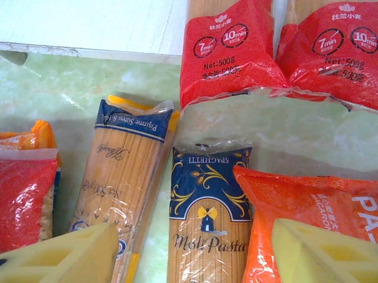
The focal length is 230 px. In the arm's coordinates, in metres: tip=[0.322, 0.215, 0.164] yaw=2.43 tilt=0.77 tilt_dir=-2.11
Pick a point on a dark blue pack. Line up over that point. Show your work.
Dark blue pack: at (207, 225)
Where the gripper would land: (217, 224)
Gap right in the picture ≈ -0.010 m
Gap up in the picture ≈ -0.001 m
Picture right, in the arm's axes = (cos(yaw), sin(yaw)) = (cos(2.43), sin(2.43)) = (-0.757, 0.653)
Picture up, in the arm's axes = (-sin(yaw), cos(yaw)) = (-0.653, -0.757)
Move = gap right × picture right + gap up × picture up = -0.010 × (-0.757, 0.653) + (-0.001) × (-0.653, -0.757) = (0.008, -0.006) m
Target = tip + move = (0.322, 0.215) + (0.008, -0.006) = (0.330, 0.209) m
Distance to move = √(0.008² + (-0.006)²) = 0.010 m
Lined up before the move (within 0.02 m)? 0.010 < 0.02, so yes
